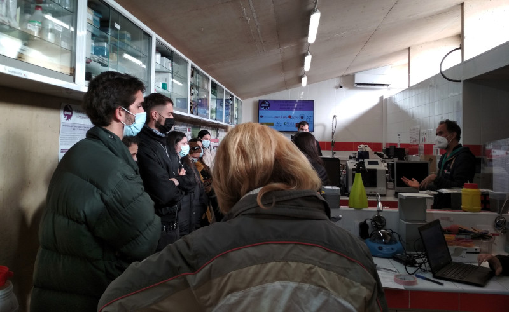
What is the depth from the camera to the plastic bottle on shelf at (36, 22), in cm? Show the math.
Edges: (39, 4), (32, 34)
Real size parallel to the image plane ~ 15.1 cm
Apparent size = sqrt((39 - 32)**2 + (34 - 4)**2) = 31 px
Focal length ~ 340 px
Depth = focal length * real size / apparent size = 340 * 15.1 / 31 = 165.6 cm
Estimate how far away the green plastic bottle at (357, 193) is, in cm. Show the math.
Edges: (358, 172), (358, 209)
Real size parallel to the image plane ~ 26.4 cm
Apparent size = 209 - 172 = 37 px
Depth = focal length * real size / apparent size = 340 * 26.4 / 37 = 242.6 cm
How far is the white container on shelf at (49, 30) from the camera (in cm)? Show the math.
Edges: (47, 14), (47, 41)
Real size parallel to the image plane ~ 13.5 cm
Apparent size = 41 - 14 = 27 px
Depth = focal length * real size / apparent size = 340 * 13.5 / 27 = 170.0 cm
